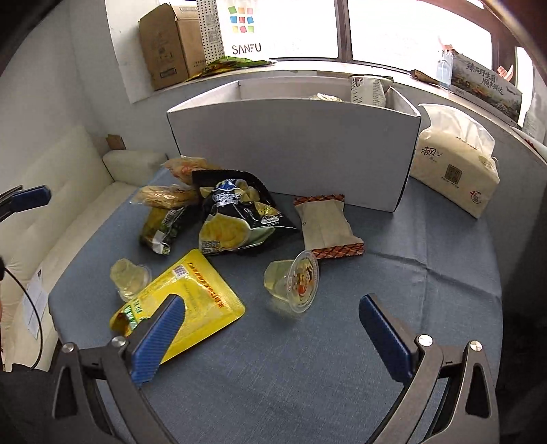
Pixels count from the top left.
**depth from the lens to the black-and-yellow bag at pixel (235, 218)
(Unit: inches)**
Approx. 7 in

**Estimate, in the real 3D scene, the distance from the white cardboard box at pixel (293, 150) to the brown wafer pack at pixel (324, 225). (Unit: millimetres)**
Approx. 85 mm

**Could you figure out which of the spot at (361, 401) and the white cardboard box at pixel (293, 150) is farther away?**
The white cardboard box at pixel (293, 150)

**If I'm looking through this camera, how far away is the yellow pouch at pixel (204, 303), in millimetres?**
Approx. 164 mm

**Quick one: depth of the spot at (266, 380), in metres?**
Approx. 0.13 m

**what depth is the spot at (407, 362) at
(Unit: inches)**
Approx. 2 in

